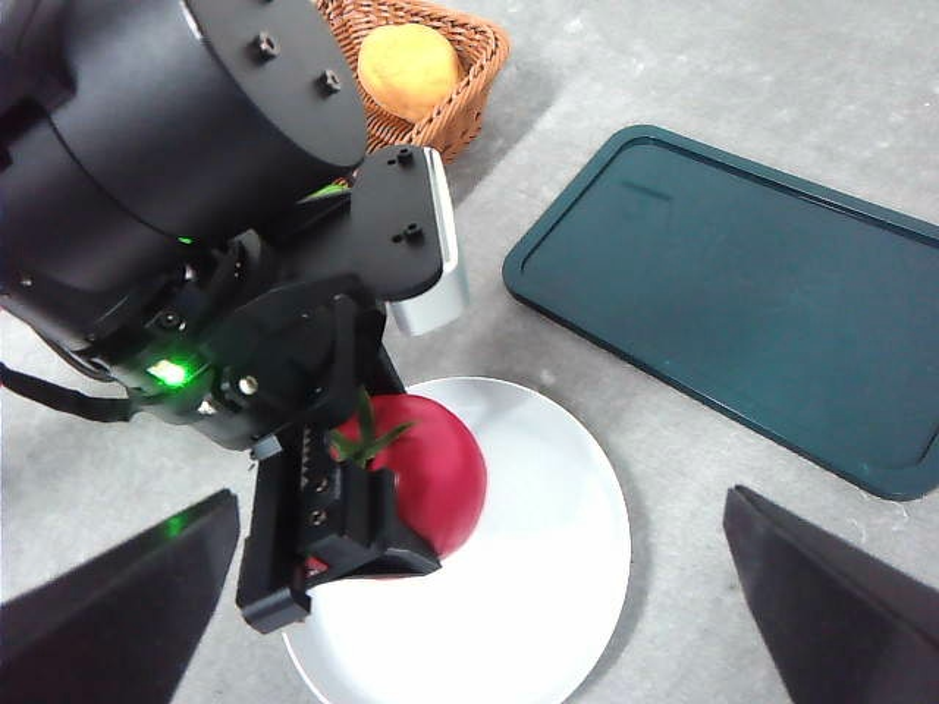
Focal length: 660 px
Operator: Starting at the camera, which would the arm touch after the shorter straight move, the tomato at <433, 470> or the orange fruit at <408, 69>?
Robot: The tomato
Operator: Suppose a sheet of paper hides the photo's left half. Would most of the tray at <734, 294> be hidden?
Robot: No
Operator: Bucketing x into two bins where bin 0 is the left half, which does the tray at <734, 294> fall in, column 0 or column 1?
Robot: Column 1
